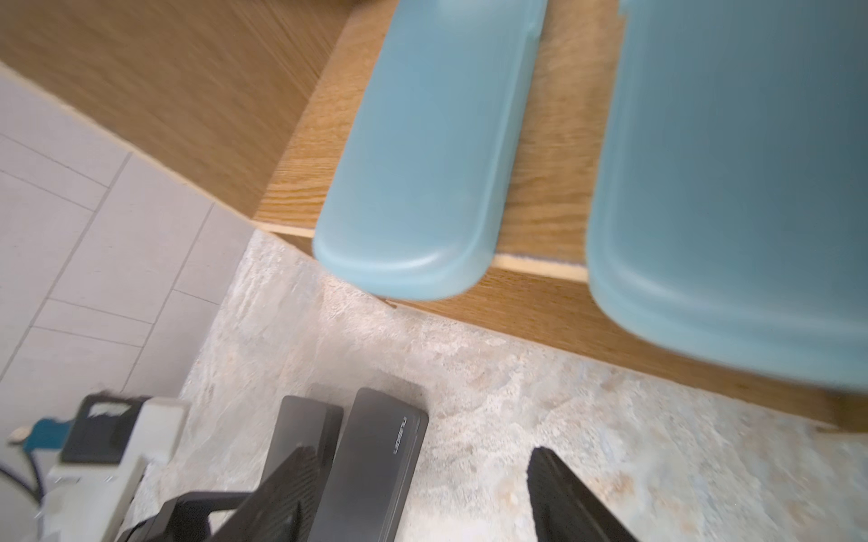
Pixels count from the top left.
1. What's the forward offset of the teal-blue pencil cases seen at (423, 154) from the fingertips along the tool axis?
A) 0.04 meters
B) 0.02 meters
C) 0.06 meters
C) 0.06 meters
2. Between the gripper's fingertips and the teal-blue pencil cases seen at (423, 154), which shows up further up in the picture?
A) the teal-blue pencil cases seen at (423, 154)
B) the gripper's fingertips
A) the teal-blue pencil cases seen at (423, 154)
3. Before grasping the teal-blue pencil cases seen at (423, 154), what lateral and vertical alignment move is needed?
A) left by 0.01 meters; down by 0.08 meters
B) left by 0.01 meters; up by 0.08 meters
B) left by 0.01 meters; up by 0.08 meters
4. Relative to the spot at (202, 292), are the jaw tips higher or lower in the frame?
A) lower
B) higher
A) lower
